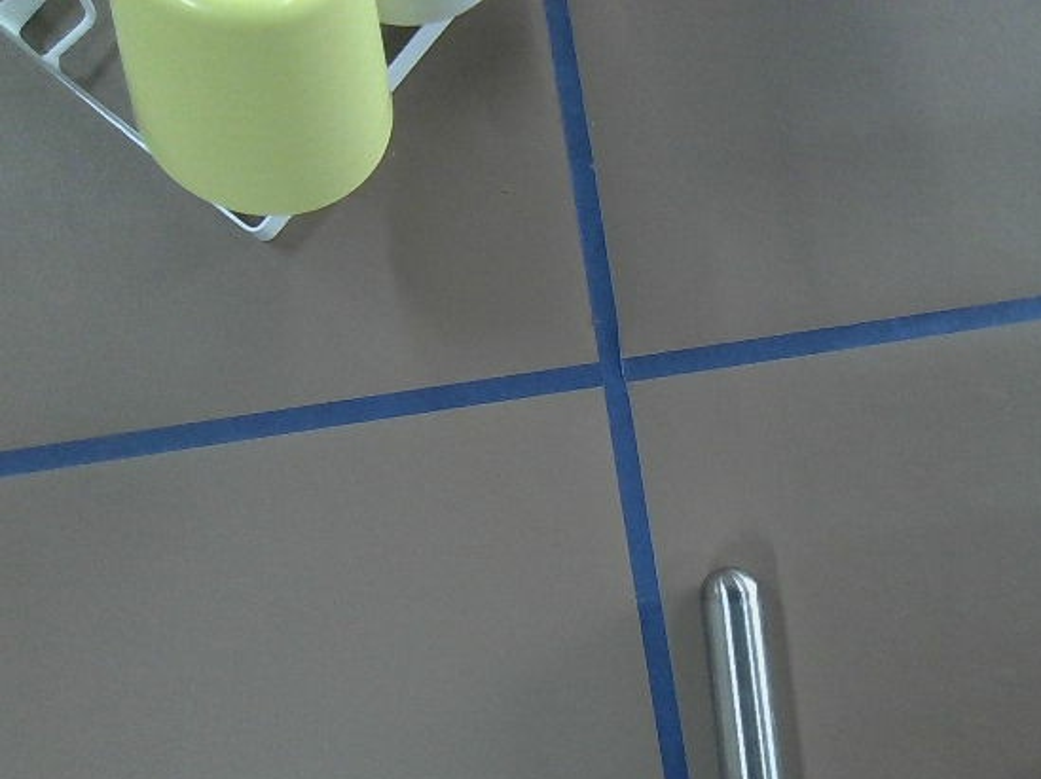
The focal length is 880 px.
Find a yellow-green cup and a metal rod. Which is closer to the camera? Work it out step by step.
Yellow-green cup: at (258, 93), depth: about 22.7 cm
Metal rod: at (748, 742), depth: about 34.3 cm
Comparison: 22.7 < 34.3
Closer: yellow-green cup
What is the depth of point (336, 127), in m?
0.248
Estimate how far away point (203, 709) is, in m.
0.341
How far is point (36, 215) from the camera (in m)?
0.341
